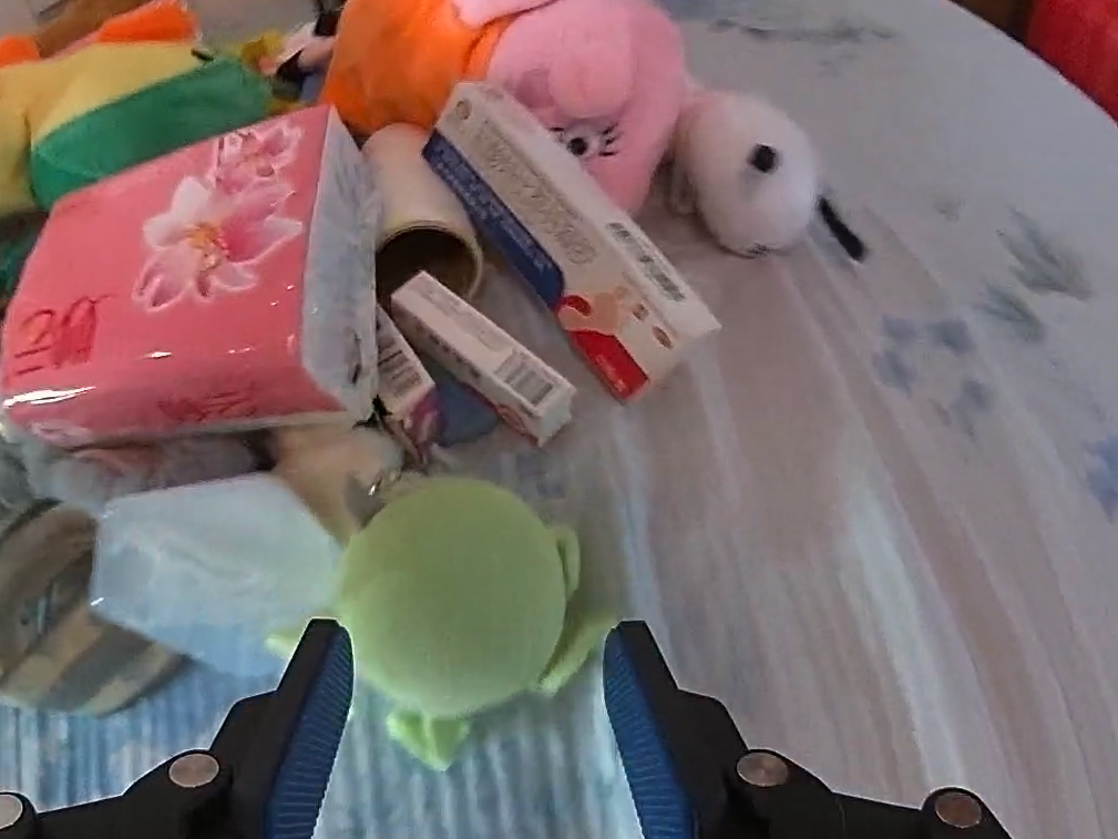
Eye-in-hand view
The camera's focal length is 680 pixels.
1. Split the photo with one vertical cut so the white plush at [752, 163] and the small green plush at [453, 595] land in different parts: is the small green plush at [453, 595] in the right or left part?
left
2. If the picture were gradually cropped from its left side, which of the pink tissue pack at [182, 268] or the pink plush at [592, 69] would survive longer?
the pink plush
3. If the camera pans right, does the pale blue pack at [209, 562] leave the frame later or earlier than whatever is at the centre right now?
earlier
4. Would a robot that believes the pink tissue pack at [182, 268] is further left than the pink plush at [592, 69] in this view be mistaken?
no
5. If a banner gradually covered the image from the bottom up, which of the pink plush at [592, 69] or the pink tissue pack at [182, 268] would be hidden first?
the pink tissue pack
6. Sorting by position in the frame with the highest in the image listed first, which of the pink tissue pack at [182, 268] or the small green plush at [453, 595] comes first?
the pink tissue pack
